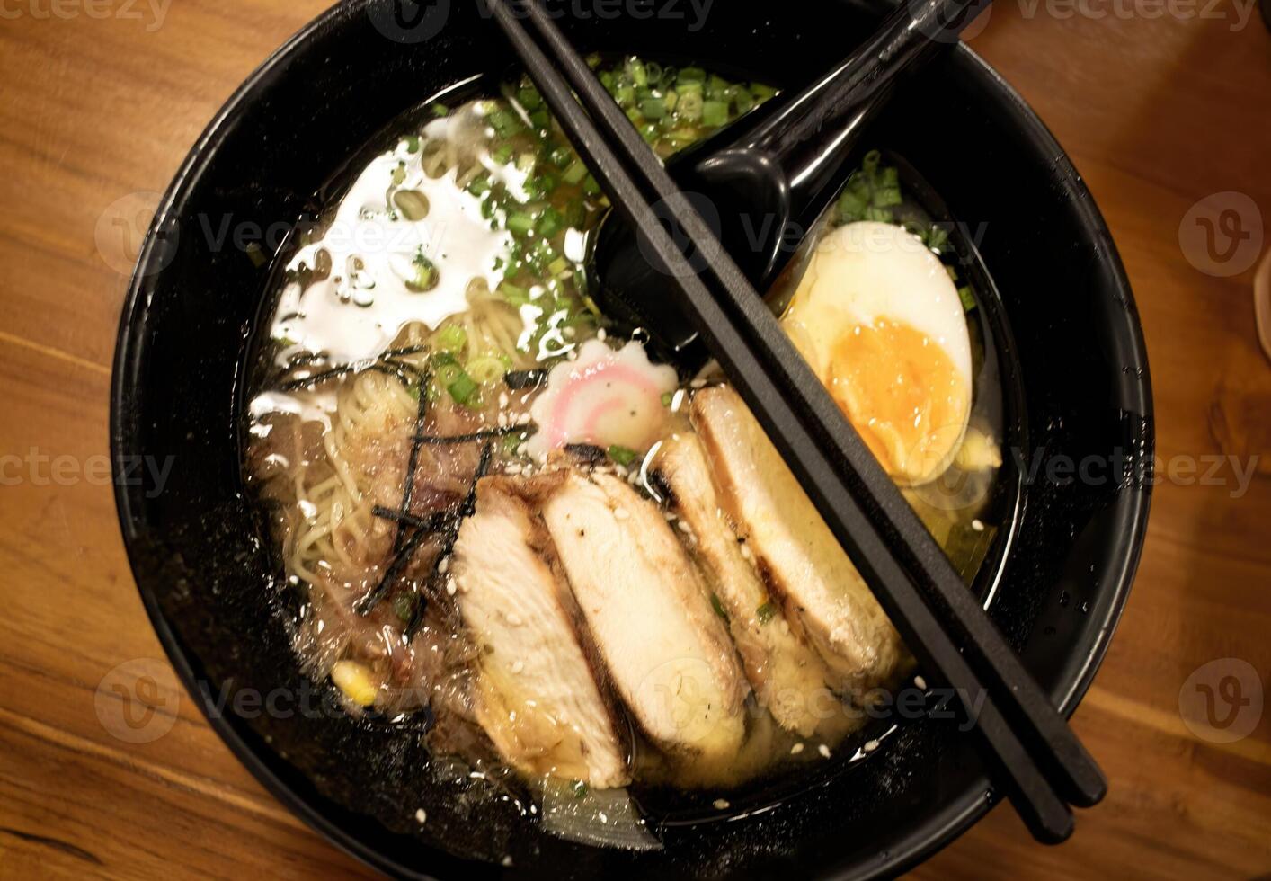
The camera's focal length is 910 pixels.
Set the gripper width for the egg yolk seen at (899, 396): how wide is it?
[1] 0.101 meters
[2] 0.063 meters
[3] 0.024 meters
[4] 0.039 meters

[3]

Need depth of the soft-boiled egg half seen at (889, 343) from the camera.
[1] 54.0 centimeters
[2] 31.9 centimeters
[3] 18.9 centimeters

[3]

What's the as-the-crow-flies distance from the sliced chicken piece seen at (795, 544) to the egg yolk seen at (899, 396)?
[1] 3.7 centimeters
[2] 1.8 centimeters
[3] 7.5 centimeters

[1]

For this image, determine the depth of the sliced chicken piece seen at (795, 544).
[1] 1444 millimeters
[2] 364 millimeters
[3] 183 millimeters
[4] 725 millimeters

[3]

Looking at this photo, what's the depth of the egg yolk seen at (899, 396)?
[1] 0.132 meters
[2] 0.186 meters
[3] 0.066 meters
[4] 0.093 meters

[2]

